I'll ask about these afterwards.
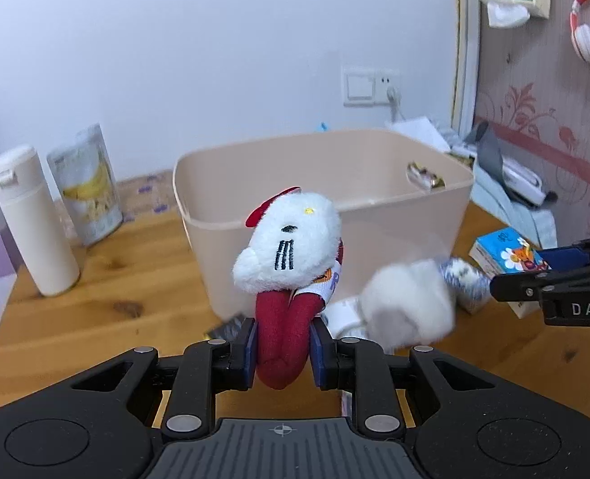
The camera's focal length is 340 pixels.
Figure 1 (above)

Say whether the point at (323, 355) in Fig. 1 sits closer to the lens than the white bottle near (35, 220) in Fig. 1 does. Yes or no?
Yes

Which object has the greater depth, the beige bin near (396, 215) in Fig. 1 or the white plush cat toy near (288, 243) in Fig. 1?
The beige bin

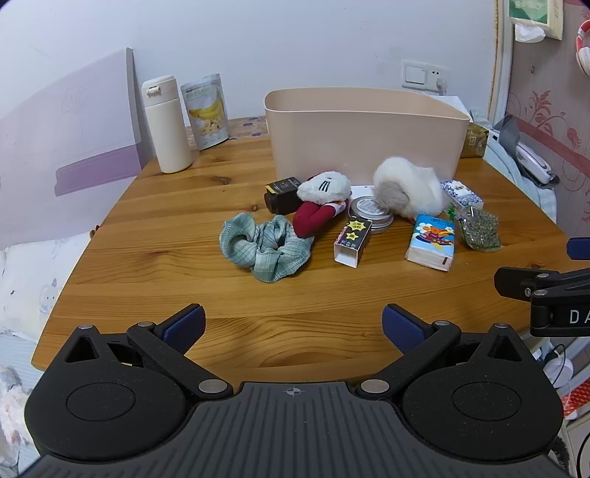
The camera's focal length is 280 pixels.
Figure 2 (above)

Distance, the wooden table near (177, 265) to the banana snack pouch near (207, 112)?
383 millimeters

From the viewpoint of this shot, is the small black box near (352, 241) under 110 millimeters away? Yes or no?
No

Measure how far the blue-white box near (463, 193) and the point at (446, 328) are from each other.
313 millimeters

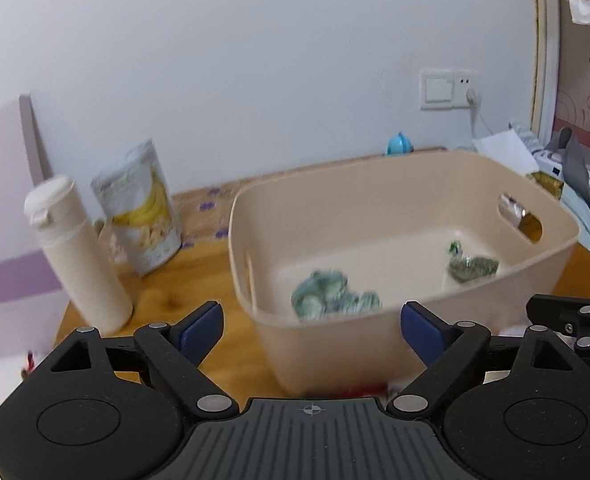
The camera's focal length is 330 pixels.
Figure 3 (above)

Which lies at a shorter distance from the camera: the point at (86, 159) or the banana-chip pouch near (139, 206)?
The banana-chip pouch near (139, 206)

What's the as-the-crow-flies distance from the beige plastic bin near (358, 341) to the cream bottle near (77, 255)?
273 millimeters

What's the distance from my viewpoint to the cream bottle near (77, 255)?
281 millimeters

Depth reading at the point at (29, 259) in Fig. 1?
299 millimeters

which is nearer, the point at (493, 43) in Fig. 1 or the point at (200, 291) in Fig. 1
The point at (200, 291) in Fig. 1

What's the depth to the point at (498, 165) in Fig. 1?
603 millimeters

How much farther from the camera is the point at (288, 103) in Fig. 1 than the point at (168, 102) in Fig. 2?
313 millimeters

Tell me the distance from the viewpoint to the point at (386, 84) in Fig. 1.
757 millimeters

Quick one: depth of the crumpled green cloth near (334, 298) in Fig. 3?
309 millimeters

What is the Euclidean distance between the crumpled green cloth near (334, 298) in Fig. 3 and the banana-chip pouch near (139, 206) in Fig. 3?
277 millimeters

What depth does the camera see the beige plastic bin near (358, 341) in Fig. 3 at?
197 millimeters

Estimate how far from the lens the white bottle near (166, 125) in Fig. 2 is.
404 millimeters

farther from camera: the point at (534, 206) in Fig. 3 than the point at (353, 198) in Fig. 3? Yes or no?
No

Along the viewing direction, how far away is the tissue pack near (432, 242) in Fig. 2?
251 millimeters

